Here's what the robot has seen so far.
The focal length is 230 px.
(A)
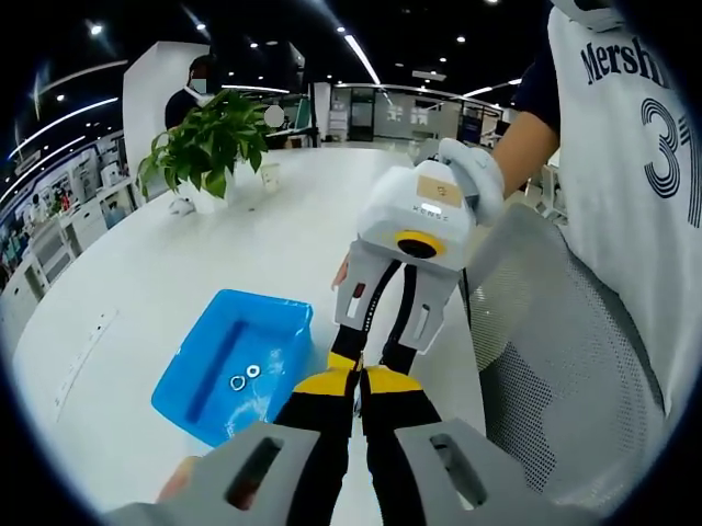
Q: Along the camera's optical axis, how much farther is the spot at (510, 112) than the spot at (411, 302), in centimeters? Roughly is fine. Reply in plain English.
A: 398 cm farther.
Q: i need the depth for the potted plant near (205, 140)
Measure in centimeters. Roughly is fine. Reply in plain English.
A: 37 cm, roughly.
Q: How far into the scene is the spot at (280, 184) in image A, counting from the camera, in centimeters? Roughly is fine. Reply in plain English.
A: Around 76 cm.
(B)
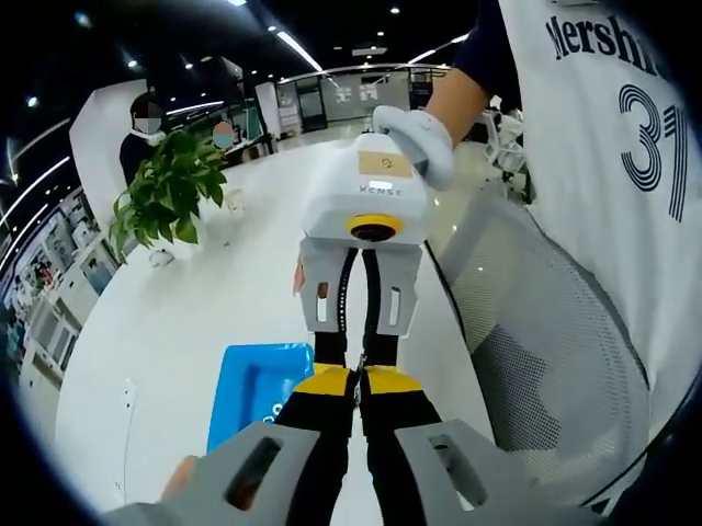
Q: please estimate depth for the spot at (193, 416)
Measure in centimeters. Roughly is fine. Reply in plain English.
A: It's roughly 22 cm from the lens.
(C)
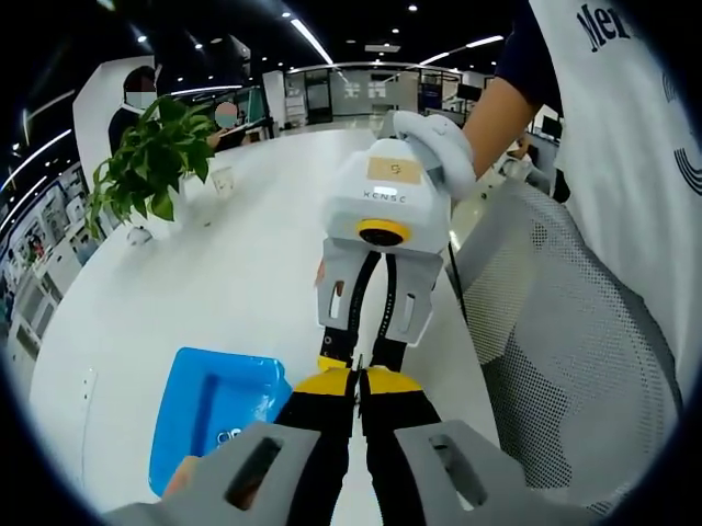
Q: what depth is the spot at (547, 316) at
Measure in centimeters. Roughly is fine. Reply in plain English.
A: Approximately 18 cm.
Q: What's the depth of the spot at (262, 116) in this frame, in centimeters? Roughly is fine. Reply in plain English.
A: Somewhere near 129 cm.
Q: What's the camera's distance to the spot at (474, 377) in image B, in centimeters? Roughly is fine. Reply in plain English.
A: Estimated at 23 cm.
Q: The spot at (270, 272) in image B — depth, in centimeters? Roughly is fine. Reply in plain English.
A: I'd say 45 cm.
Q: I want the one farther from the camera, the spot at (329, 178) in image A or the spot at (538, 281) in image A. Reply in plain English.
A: I think the spot at (329, 178) in image A.
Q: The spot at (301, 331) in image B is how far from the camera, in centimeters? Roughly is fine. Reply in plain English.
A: Looks like 33 cm.
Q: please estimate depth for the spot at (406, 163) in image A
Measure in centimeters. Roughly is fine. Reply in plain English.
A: Maybe 111 cm.
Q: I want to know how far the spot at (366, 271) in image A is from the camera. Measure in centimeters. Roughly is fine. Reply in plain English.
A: Roughly 17 cm from the viewpoint.
